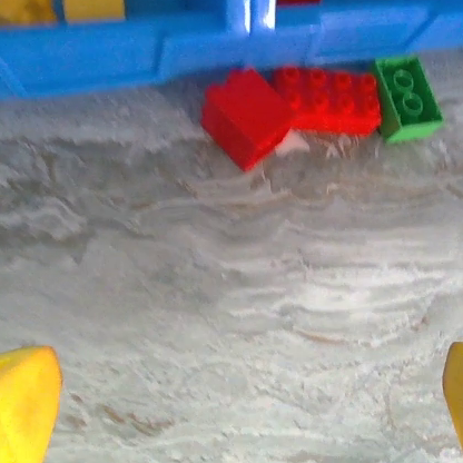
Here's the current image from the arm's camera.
(1) Against the long red brick located at x=327, y=98, is the green brick located at x=407, y=100 positioned right or left in this shot?
Solution: Right
(2) Imagine sliding the long red brick located at x=327, y=98 to where the tilted red brick located at x=244, y=117 is: how far left/right, up/down and forward/back does it go, by the camera's axes? Give it in millimetres.
Solution: Left by 48 millimeters, down by 16 millimeters, back by 25 millimeters
